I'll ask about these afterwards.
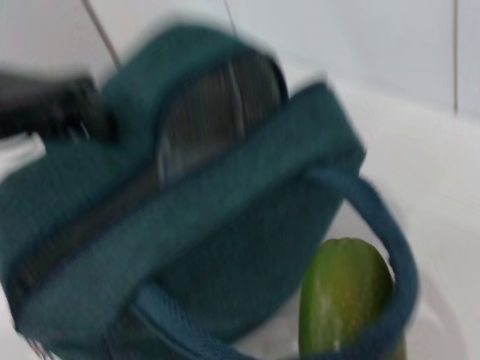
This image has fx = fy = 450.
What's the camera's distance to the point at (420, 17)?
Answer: Depth: 44.1 cm.
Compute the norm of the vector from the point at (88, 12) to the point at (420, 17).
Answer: Somewhere around 108.3 cm.
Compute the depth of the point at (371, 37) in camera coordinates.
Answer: It's about 51.6 cm away.
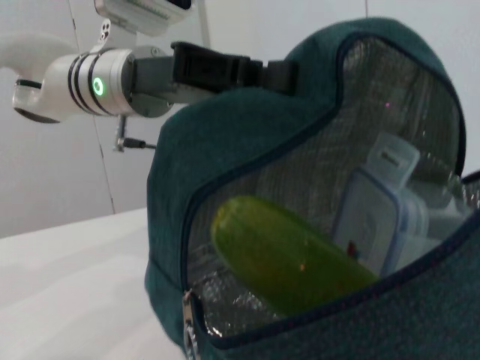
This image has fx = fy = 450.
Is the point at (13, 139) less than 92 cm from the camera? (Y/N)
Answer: N
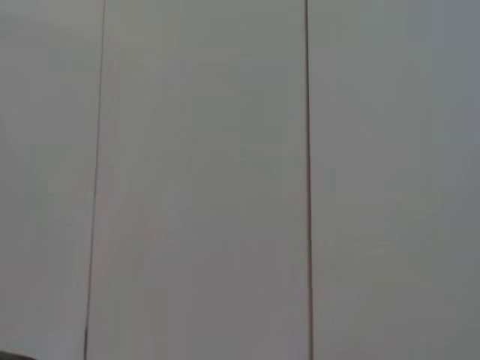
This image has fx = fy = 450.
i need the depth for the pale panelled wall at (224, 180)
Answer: Its depth is about 51.2 cm.
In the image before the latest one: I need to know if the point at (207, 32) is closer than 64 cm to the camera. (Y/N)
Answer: N
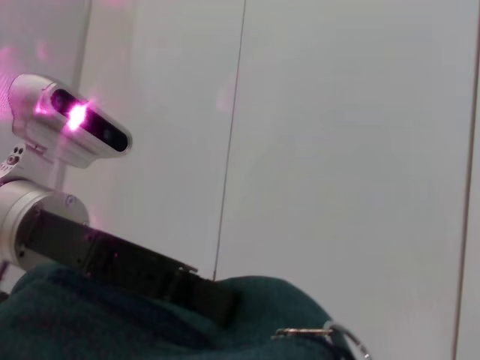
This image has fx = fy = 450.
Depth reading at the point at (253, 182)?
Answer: The depth is 63.8 cm.
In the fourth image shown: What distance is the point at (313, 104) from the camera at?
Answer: The camera is 57.2 cm from the point at (313, 104).
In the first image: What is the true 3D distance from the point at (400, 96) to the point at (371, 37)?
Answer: About 7.8 cm apart.
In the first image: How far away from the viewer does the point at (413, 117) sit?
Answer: 52.5 cm, roughly.
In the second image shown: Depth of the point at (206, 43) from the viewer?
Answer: About 129.7 cm.
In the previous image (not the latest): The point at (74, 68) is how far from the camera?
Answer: Maybe 72.7 cm.
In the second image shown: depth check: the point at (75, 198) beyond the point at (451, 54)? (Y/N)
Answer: Y
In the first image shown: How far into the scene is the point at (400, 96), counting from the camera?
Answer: 54.3 cm.
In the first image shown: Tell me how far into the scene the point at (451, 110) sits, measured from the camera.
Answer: Approximately 49.6 cm.
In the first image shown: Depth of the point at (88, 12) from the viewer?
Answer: Around 128.1 cm.
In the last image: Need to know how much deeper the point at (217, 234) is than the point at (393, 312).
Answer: Approximately 22.5 cm.
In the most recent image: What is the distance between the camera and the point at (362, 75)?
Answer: 52.2 cm from the camera.
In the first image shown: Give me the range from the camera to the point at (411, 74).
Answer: Around 50.7 cm.
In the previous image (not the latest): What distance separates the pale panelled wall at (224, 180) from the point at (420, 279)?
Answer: Looks like 23.2 cm.
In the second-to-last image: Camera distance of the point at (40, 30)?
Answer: Close to 80.8 cm.
